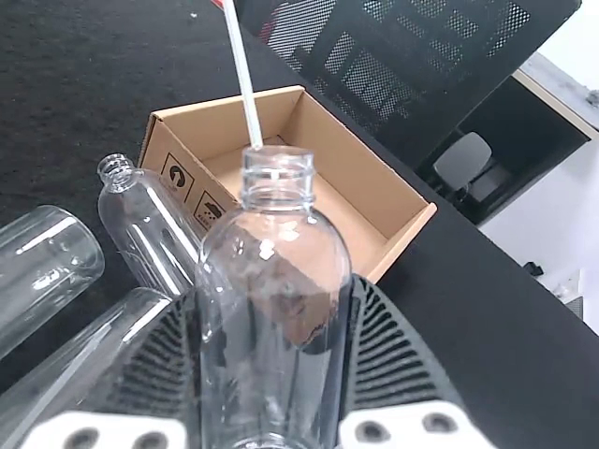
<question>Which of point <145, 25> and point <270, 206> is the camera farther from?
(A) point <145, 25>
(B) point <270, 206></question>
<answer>A</answer>
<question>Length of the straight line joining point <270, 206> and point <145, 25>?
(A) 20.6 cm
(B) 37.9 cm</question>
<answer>B</answer>
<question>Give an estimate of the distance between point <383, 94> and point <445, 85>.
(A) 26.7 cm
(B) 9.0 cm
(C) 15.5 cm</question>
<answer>B</answer>
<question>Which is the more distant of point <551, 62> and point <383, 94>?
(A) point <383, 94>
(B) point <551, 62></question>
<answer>B</answer>
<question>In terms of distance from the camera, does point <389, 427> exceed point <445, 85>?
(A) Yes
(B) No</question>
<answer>B</answer>
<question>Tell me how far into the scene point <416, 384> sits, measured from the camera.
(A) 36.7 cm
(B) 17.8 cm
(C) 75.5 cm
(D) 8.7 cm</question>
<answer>D</answer>
